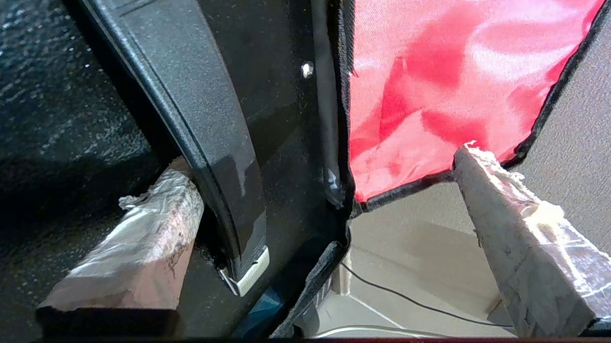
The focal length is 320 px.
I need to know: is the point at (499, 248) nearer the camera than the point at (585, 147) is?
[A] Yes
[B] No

A

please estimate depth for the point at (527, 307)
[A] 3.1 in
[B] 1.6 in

A

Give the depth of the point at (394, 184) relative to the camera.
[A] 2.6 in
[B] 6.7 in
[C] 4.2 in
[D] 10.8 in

D

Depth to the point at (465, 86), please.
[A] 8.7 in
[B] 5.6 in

A

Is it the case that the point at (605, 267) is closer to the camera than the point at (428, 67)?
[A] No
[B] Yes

B

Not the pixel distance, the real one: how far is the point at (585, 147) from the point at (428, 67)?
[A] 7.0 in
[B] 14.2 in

A

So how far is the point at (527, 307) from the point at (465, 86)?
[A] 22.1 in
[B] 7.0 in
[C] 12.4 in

B

